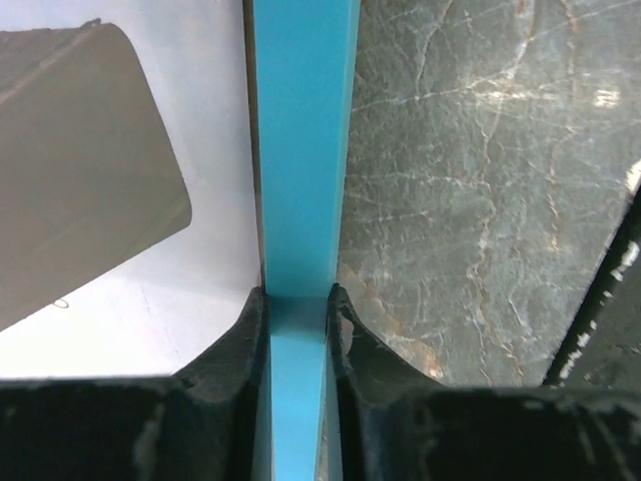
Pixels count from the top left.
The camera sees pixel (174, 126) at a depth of 0.131 meters.
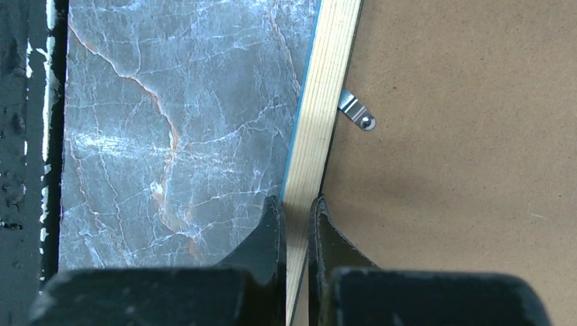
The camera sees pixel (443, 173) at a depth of 0.150 meters.
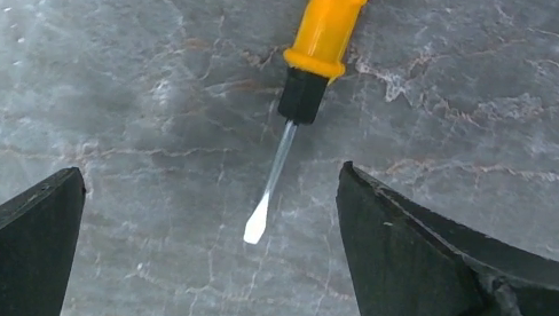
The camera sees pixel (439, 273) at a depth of 0.087 meters.
